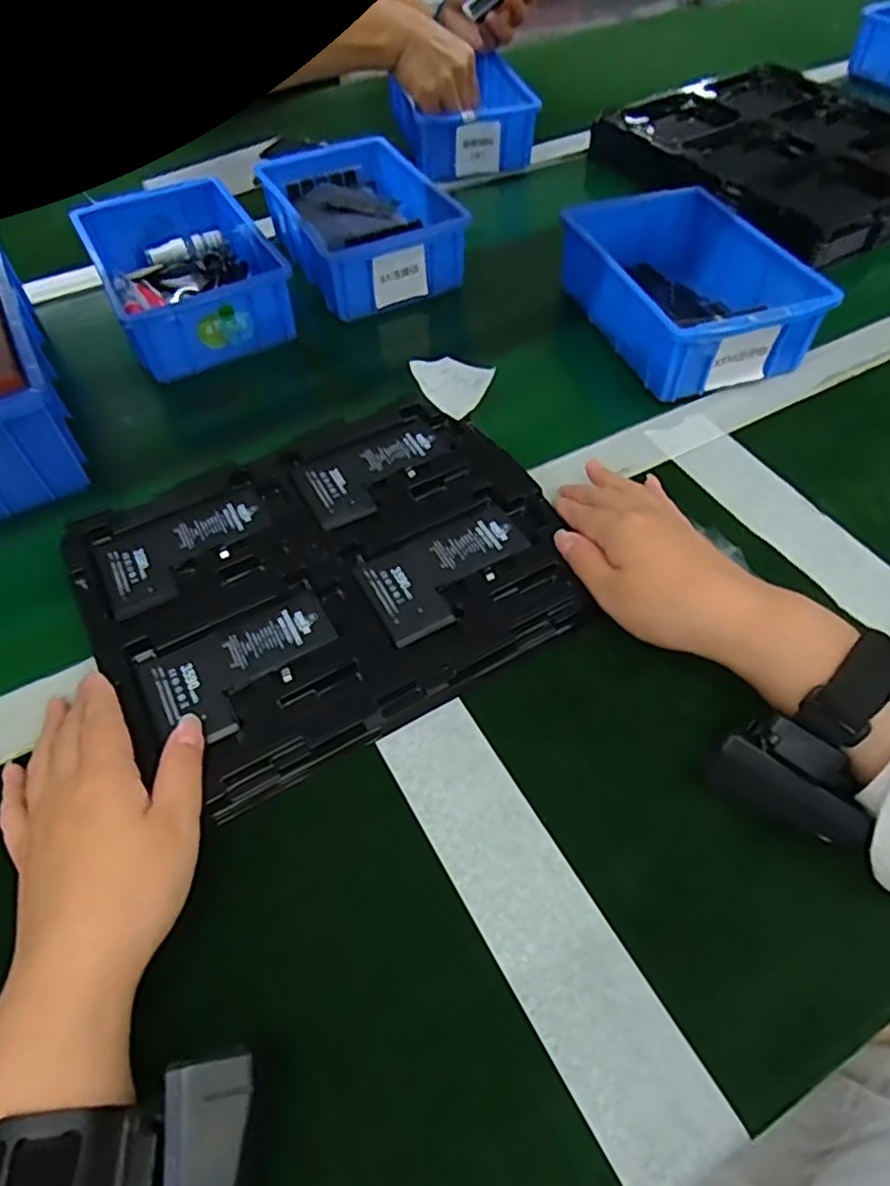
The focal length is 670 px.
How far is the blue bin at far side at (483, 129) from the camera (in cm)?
73.7
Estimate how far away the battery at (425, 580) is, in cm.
39.2
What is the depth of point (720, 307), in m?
0.489
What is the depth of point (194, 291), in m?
0.547
